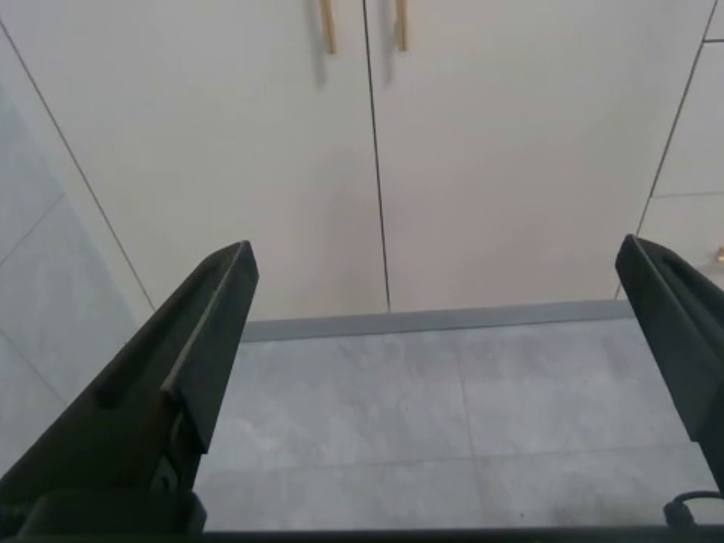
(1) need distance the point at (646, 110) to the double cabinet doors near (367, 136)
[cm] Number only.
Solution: 37.9
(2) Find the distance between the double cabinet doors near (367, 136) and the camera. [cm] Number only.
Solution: 66.2
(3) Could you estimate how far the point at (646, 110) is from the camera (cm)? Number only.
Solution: 62.7
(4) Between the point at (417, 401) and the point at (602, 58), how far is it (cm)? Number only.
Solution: 62.2
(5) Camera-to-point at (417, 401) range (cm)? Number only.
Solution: 88.8
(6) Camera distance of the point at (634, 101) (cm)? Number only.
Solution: 62.0
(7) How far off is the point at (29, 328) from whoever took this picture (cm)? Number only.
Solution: 63.1
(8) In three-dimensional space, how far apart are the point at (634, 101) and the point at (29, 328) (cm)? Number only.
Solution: 82.7
